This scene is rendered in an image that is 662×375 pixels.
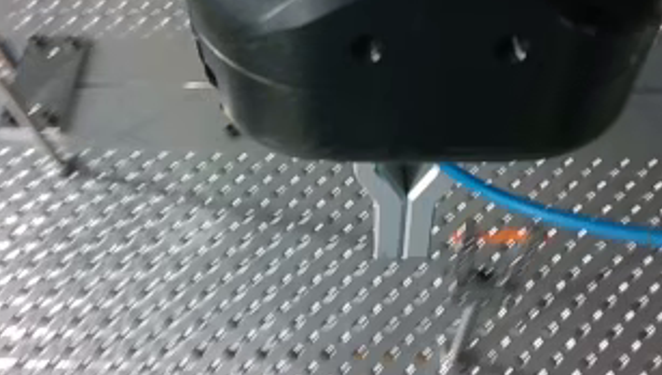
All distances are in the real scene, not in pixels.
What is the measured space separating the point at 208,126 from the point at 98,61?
11.9 cm

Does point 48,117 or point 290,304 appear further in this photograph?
point 48,117

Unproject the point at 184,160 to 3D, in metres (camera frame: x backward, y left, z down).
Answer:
(-0.495, 0.110, -0.020)

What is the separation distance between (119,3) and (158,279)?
275 mm

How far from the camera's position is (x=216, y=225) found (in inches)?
18.20

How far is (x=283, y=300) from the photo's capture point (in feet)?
1.41

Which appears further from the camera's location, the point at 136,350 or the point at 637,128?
the point at 637,128

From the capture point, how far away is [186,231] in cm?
46.0

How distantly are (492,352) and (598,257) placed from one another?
0.10 m

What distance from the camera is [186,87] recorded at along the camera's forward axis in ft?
1.74

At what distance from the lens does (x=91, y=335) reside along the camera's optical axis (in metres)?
0.42

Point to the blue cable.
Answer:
[622,229]

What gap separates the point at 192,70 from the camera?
1.777ft

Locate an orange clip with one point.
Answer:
(507, 235)

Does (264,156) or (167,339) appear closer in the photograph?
(167,339)

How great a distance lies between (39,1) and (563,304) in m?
0.50

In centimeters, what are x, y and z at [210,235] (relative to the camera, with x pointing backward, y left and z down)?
(-45.8, 8.4, 3.4)

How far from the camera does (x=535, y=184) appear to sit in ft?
1.53

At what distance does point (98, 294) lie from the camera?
43.9 centimetres
